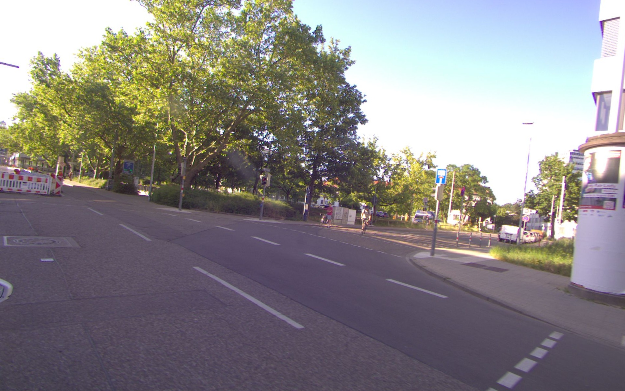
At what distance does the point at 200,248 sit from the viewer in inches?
332

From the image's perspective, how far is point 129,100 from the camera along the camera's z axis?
24.8 m

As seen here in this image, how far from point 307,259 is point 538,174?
87.1 meters

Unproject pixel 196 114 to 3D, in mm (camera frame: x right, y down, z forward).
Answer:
(-7850, -5769, 21495)

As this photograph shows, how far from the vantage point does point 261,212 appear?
22.3 meters

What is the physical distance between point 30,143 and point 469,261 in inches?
2937

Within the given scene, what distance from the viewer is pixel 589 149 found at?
8.74 meters

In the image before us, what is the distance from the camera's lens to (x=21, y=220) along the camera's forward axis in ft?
29.1

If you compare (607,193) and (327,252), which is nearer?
(607,193)

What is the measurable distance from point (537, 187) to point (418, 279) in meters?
85.2

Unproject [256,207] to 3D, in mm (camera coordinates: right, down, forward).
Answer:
(-4265, 219, 23681)

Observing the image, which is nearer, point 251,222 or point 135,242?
point 135,242

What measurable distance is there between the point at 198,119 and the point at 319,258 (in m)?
16.4

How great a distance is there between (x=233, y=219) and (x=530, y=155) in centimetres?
2047

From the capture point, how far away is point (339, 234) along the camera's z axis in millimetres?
17868

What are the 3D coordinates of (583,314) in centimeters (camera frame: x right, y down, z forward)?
(569, 224, 679)

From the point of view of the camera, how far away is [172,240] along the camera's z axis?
898 cm

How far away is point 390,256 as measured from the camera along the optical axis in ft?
40.1

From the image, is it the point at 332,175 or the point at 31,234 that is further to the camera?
the point at 332,175

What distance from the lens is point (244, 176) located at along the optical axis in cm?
3544

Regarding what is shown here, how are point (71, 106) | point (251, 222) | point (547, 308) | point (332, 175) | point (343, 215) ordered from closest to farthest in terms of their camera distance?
point (547, 308)
point (251, 222)
point (343, 215)
point (332, 175)
point (71, 106)

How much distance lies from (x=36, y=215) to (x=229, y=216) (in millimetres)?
12357

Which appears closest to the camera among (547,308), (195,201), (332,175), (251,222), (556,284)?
(547,308)
